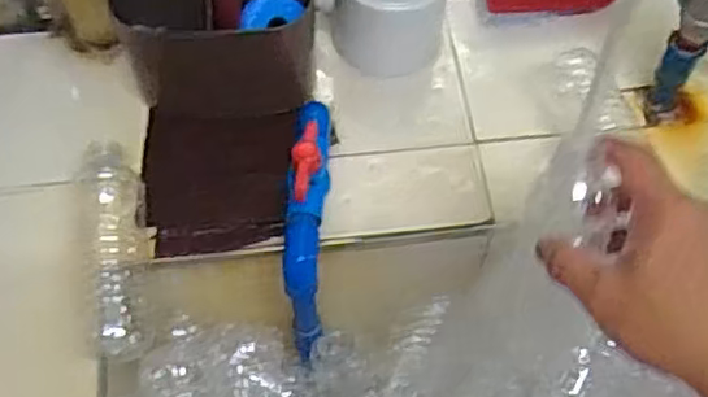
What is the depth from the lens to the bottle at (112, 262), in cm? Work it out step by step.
Edges: (105, 143), (124, 358)
Actual size across the view ≈ 16.3 cm
Size in the image = √((124 - 105)² + (358 - 143)²) = 216 px
Focal length ≈ 800 px
Distance from the camera = focal length × actual size / size in the image = 800 × 16.3 / 216 = 60.4 cm
